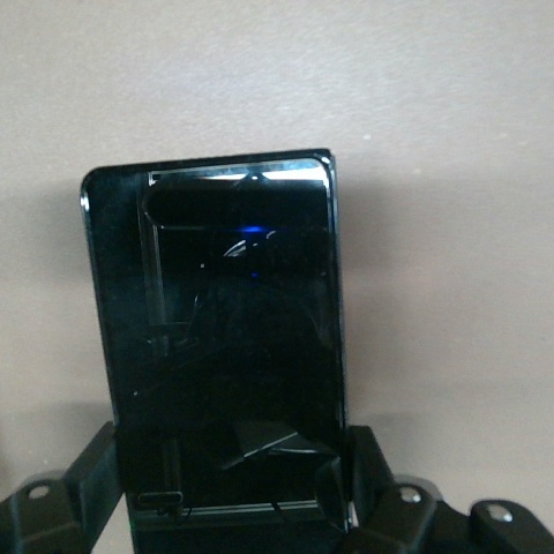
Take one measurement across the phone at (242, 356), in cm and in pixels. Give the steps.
Actual span ≈ 6.7 cm
Endpoints: (108, 366), (342, 349)
Span in pixels = √((342 − 108)² + (366 − 349)²) = 235 px
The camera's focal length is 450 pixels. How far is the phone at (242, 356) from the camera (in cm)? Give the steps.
Depth = focal length × actual span / span in pixels = 450 × 6.7 / 235 = 12.8 cm
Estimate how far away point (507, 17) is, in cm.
12.7
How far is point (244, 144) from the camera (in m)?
0.139
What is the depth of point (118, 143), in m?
0.140
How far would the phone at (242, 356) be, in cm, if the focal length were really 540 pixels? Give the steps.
Depth = focal length × actual span / span in pixels = 540 × 6.7 / 235 = 15.4 cm
